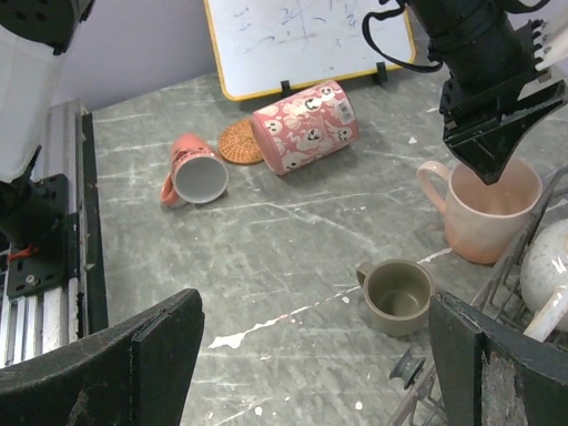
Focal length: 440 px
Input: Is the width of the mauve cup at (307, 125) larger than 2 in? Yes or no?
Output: Yes.
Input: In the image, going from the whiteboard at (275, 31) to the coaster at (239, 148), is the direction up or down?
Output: down
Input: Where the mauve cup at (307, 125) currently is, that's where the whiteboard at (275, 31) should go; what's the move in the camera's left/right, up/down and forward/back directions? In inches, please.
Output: 2.2 right, 7.1 down, 5.0 back
